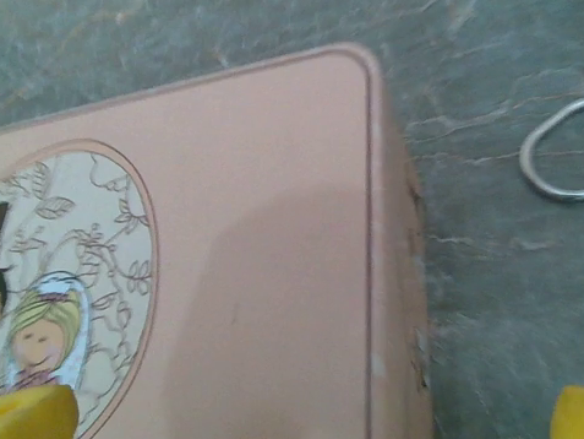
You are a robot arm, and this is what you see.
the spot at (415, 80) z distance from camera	233 mm
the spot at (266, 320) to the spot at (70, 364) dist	66 mm
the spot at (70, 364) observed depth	146 mm
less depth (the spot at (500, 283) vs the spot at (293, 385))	the spot at (293, 385)
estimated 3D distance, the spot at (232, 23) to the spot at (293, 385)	251 mm
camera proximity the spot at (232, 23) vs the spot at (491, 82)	the spot at (491, 82)
